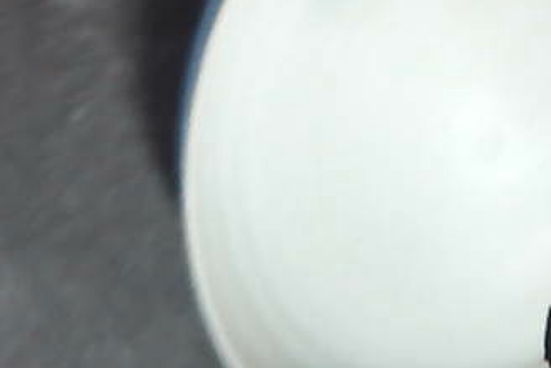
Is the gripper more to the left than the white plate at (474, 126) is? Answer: yes
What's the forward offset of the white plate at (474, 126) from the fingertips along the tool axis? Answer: Measured along the approach axis, the fingertips are short of the white plate at (474, 126) by 109 millimetres.
